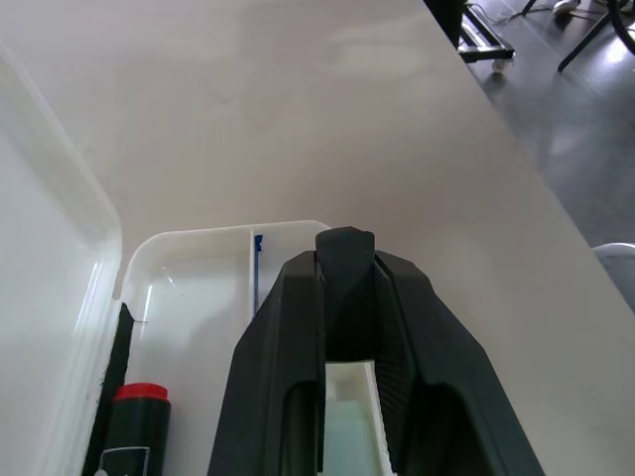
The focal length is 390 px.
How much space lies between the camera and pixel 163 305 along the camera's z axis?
6.15 inches

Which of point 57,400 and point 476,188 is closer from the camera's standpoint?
point 57,400

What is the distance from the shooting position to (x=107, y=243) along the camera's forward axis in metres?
0.170

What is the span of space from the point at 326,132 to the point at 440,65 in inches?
4.46

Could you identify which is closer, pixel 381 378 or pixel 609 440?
pixel 381 378

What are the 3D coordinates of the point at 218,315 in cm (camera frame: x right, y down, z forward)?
(-3.7, 2.9, 15.2)

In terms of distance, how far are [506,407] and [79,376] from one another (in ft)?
0.438

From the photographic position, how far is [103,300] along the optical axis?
0.493 feet

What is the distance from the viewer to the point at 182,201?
19.5cm

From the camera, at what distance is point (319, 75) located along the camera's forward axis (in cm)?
27.0

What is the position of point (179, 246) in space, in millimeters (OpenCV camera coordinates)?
(-58, 2, 168)

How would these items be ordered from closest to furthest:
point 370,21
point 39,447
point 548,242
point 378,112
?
point 39,447
point 548,242
point 378,112
point 370,21

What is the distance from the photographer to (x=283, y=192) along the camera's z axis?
0.651 ft

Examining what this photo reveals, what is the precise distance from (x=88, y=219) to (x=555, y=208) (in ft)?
0.712

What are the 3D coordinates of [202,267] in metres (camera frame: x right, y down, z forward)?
(-0.048, 0.011, 0.166)

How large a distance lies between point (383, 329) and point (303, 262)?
2.3 centimetres

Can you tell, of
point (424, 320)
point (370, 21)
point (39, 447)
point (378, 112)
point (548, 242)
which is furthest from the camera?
point (370, 21)

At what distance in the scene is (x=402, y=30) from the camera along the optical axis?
311 millimetres

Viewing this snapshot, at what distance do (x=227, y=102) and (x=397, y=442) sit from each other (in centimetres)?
23.3

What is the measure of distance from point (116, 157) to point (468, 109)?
0.213m

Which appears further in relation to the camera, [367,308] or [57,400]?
[57,400]

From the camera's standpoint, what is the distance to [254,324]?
0.072 meters

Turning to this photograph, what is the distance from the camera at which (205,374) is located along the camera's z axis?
13.9 cm
